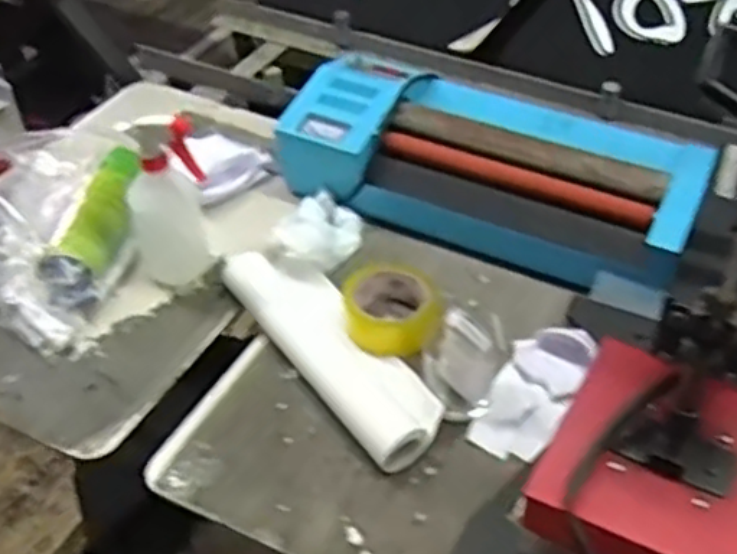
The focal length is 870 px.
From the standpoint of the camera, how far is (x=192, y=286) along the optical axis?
102.8 centimetres

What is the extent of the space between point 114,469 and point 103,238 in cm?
34.9

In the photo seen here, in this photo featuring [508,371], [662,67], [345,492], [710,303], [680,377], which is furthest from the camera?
[662,67]

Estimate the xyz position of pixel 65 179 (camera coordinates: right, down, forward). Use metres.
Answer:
(-0.377, -0.123, 1.134)

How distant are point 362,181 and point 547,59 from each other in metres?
0.524

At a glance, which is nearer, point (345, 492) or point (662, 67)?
point (345, 492)

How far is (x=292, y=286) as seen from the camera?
38.44 inches

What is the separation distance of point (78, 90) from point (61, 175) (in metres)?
1.571

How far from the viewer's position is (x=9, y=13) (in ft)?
8.056

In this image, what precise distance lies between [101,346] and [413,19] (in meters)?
0.908

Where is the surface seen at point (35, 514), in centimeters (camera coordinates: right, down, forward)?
(-60.9, 43.7, 169.2)

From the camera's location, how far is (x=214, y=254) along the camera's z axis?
1055mm

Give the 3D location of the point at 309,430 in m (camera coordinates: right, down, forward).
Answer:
(-0.056, 0.149, 0.862)

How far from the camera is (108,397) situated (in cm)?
90.6

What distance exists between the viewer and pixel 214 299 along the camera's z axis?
1.002 metres

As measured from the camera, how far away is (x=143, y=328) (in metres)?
0.972

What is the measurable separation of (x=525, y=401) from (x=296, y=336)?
246mm

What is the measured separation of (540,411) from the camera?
852 millimetres

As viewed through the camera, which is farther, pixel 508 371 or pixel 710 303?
pixel 508 371

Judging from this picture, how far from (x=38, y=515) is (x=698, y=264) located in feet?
4.773

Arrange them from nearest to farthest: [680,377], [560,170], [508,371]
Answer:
[680,377], [508,371], [560,170]

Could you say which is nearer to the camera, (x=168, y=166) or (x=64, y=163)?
(x=168, y=166)

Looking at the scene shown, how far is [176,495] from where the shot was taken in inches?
32.05
